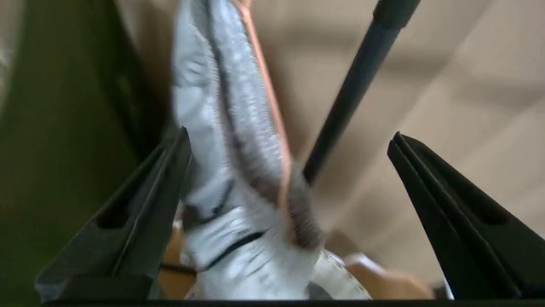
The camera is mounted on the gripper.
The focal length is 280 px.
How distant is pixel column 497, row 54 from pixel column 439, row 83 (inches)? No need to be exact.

4 inches.

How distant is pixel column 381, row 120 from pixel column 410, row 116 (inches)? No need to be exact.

2 inches.

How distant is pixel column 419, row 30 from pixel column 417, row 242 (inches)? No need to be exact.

37 inches.

